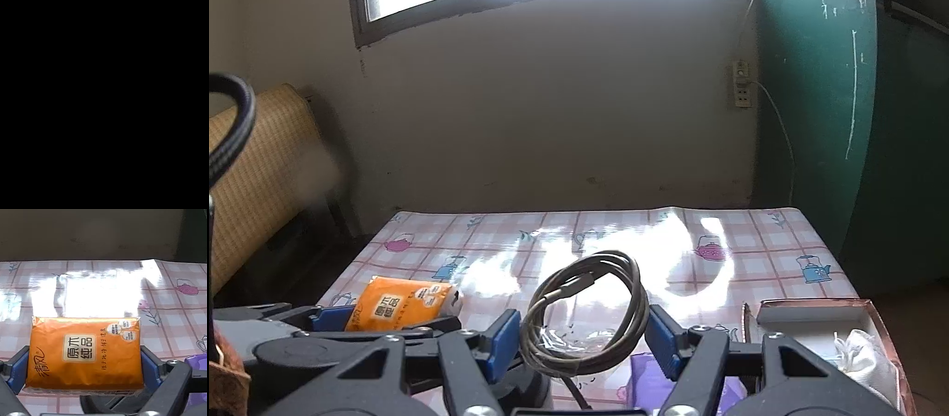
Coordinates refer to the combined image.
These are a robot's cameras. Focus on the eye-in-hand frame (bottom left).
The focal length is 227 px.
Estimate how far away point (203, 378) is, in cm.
8.7
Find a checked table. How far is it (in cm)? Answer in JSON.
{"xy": [56, 286], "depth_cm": 51.6}
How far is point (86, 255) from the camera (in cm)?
122.1
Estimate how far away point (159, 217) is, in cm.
113.8
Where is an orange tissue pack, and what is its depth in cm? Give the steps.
Pixel: (85, 353)
Opposite edges: (29, 354), (140, 356)
Apparent size = √((140 − 29)² + (356 − 354)²) = 111 px
Actual size ≈ 6.5 cm
Depth = focal length × actual size / apparent size = 227 × 6.5 / 111 = 13.3 cm
